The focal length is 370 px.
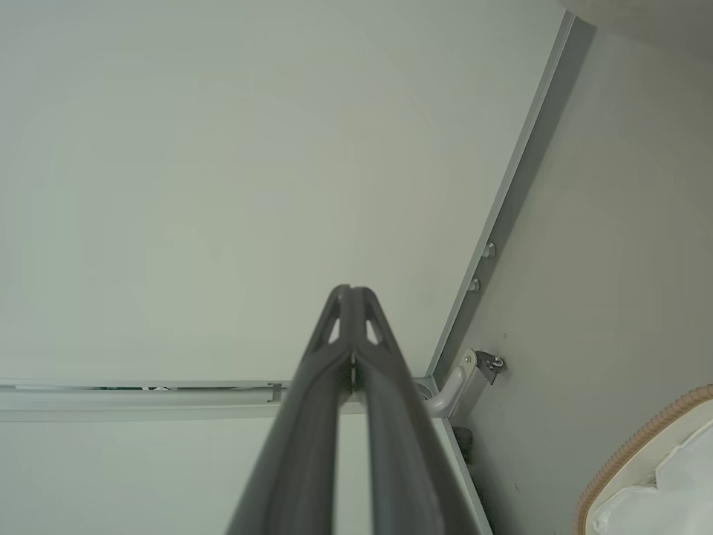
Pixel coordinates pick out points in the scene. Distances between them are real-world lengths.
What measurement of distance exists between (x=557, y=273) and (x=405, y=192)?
12.26 inches

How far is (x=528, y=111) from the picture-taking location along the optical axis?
25.21 inches

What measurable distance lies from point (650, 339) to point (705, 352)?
6.9 centimetres

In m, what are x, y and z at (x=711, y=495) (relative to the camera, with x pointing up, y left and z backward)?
(-0.227, -0.353, -0.353)

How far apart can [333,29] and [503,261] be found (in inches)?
22.73

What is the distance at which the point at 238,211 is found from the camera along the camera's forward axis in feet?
2.137

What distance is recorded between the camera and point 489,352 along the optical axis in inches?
33.72

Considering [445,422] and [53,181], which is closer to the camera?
[53,181]

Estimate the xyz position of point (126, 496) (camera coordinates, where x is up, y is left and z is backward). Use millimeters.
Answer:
(-416, 415, -624)

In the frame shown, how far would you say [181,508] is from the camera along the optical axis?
2.060ft

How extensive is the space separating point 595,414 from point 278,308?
23.71 inches

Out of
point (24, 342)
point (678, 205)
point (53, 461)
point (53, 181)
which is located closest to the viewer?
point (678, 205)

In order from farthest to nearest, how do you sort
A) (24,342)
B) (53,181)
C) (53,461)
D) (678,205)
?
(24,342)
(53,461)
(53,181)
(678,205)

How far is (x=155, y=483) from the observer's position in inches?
25.72

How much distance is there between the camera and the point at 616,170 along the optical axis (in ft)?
1.827

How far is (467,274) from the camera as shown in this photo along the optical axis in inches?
32.56

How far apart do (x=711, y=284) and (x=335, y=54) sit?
0.577 metres

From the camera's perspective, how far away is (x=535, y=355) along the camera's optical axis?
0.711 m

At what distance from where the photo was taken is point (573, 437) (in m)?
0.610

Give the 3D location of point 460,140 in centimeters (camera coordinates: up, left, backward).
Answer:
(22.7, -18.5, -65.2)

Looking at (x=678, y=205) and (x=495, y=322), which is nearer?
(x=678, y=205)

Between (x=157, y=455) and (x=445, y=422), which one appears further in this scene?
(x=445, y=422)

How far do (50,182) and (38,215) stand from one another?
2.78 inches
